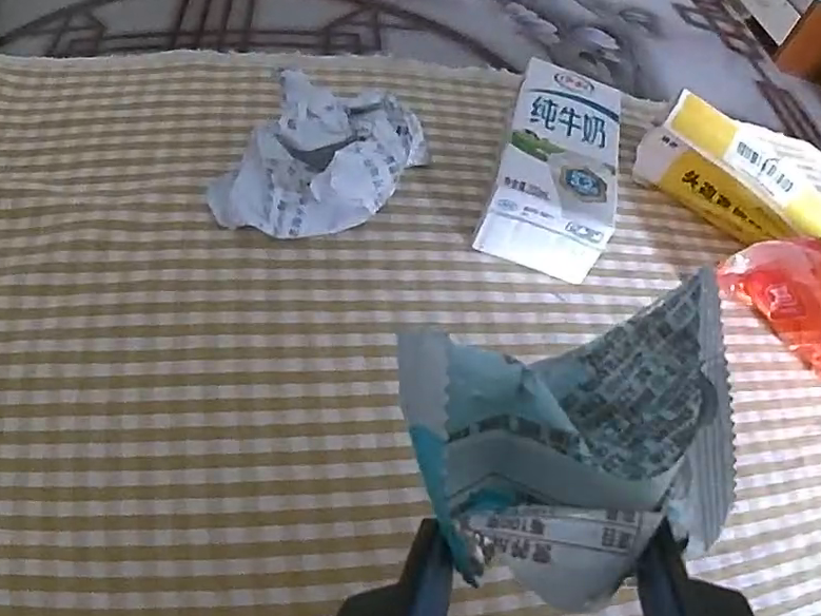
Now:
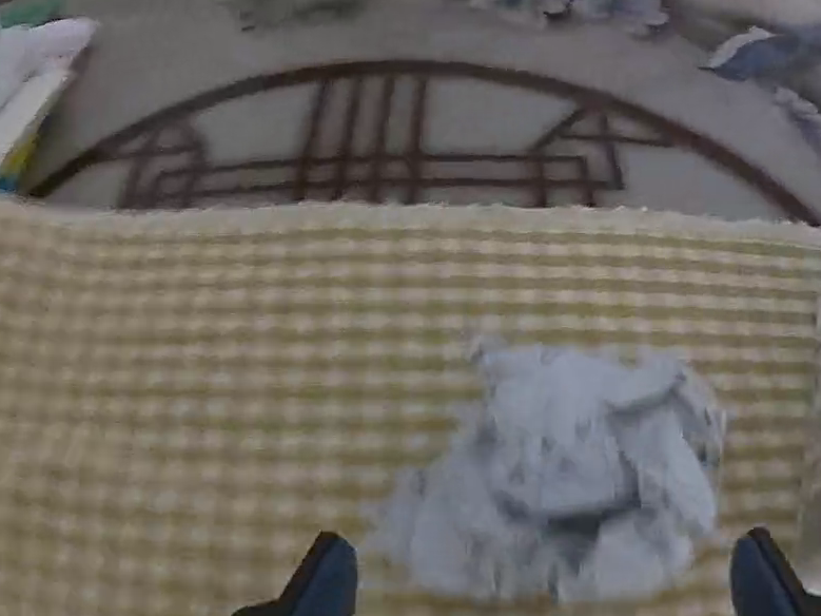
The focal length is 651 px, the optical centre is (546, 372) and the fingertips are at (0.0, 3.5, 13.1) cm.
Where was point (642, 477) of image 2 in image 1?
[361, 131]
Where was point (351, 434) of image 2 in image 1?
[195, 164]
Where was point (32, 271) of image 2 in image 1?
out of view
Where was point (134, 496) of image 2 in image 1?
[53, 200]
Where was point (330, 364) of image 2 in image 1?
[185, 132]
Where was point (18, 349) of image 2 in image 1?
out of view
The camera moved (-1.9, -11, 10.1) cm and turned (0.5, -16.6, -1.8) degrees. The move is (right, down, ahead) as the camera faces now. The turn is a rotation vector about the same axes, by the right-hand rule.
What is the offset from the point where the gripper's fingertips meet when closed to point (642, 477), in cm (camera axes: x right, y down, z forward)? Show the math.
In image 1: (361, 131)
Lens distortion: too large to triangulate
Depth ≈ 13.2 cm
Right of the camera = (x − centre x) × depth ÷ focal length = (642 − 546) × 13.2 ÷ 651 = 1.9 cm
Down from the camera = (y − centre y) × depth ÷ focal length = (477 − 372) × 13.2 ÷ 651 = 2.1 cm
From the fingertips = (right, down, depth) − fingertips = (1.9, 2.1, 13.2) − (0.0, 3.5, 13.1) = (1.9, -1.4, 0.1) cm
Between the fingers? maybe
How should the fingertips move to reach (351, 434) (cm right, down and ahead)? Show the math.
In image 1: (195, 164)
Lens distortion: too large to triangulate
Depth ≈ 17.6 cm
Right of the camera ≈ -5.5 cm
Down from the camera ≈ 1.7 cm
From the fingertips = (right, down, depth) − fingertips = (-5.5, 1.7, 17.6) − (0.0, 3.5, 13.1) = (-5.5, -1.8, 4.5) cm
Between the fingers? no
